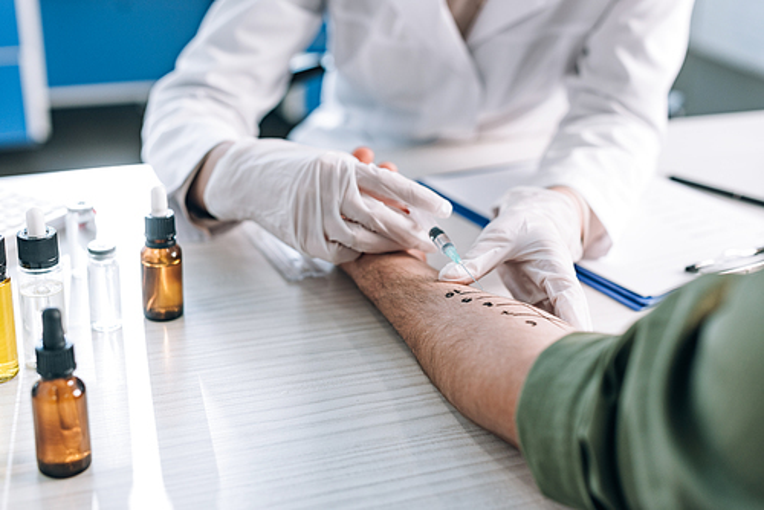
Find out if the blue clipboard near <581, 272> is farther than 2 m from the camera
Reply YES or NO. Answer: NO.
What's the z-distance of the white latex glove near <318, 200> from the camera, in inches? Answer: ~33.1 in.
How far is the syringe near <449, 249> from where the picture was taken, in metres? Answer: ~0.820 m.
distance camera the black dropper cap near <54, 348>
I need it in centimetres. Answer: ~61.0 cm.
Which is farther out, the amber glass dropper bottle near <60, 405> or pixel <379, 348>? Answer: Pixel <379, 348>.
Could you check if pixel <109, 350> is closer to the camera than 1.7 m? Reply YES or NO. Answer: YES.
